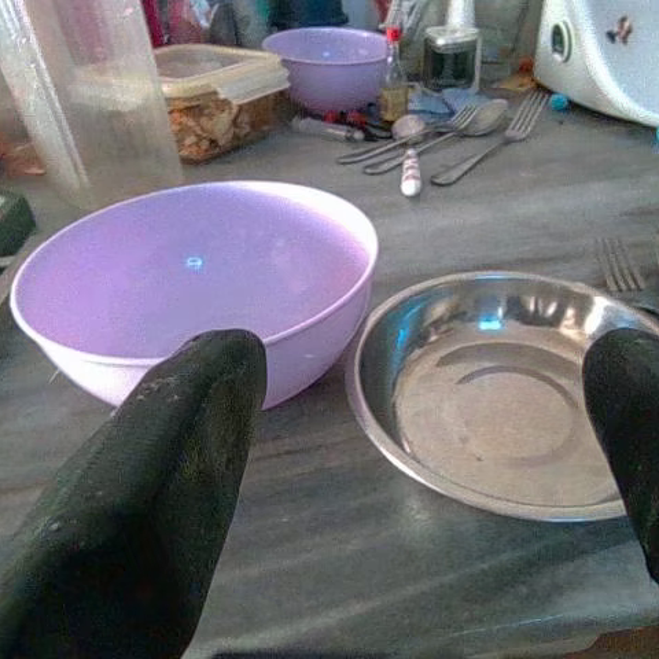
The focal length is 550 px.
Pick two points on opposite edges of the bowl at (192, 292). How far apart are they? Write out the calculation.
Real size ≈ 13.1 cm
Edges: (11, 289), (368, 296)
Apparent size = √((368 − 11)² + (296 − 289)²) = 357 px
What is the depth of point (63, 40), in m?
0.31
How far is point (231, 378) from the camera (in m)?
0.08
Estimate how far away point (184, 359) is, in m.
0.08
